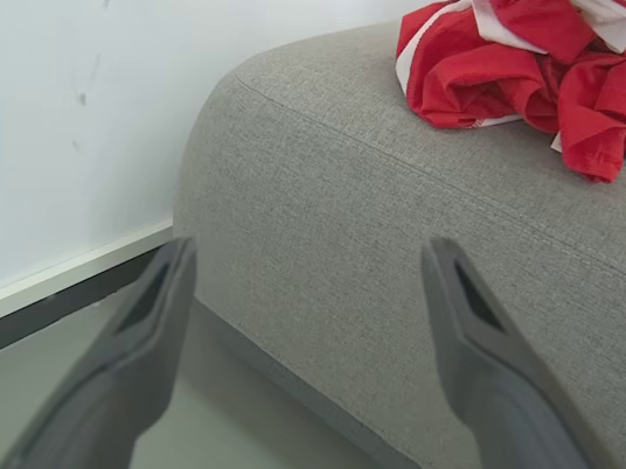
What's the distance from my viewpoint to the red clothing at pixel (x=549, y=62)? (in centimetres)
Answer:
38.0 cm
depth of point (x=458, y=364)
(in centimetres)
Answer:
9.4 cm
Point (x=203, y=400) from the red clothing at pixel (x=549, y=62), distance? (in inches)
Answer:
17.3 in
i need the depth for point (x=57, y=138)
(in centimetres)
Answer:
52.3 cm
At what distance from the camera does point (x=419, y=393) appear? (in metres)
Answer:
0.413 m
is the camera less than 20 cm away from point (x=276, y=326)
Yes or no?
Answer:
no
